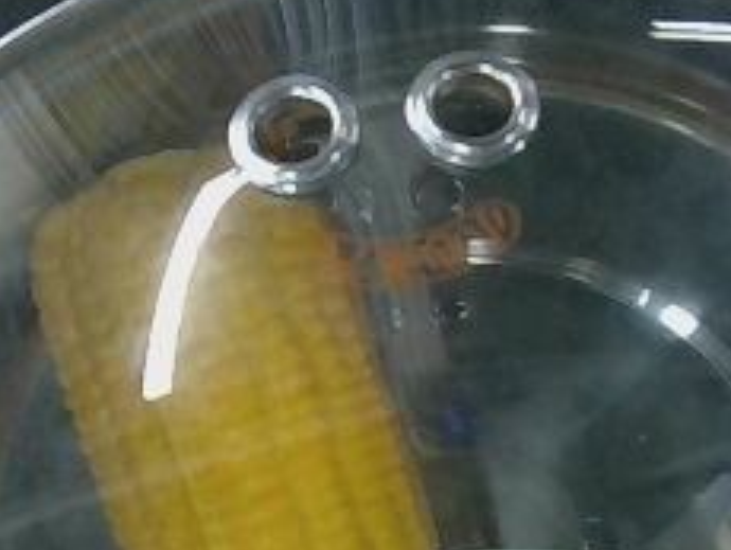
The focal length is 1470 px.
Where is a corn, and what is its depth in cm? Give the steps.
Position in the image: (239, 440)
Edge pixels: (96, 486), (383, 384)
Size in the image = √((383 − 96)² + (486 − 384)²) = 305 px
Physical size ≈ 4.2 cm
Distance from the camera = focal length × physical size / size in the image = 1470 × 4.2 / 305 = 20.2 cm
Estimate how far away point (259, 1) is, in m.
0.185
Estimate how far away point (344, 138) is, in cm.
19.7
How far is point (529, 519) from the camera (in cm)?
20.6
